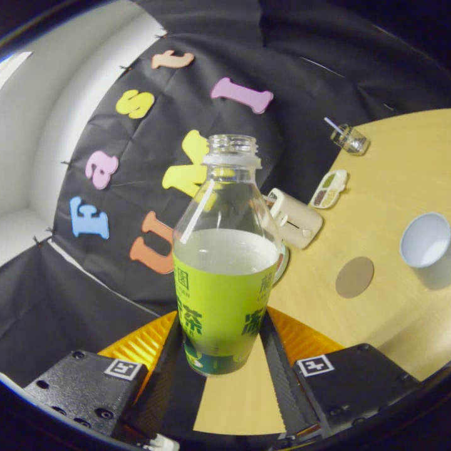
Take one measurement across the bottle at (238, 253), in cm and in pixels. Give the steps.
Real span ~ 5.6 cm
Edge pixels: (173, 258), (281, 250)
Span in pixels = sqrt((281 - 173)**2 + (258 - 250)**2) = 108 px
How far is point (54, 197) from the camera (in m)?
1.01
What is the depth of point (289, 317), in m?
0.12
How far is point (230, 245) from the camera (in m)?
0.09
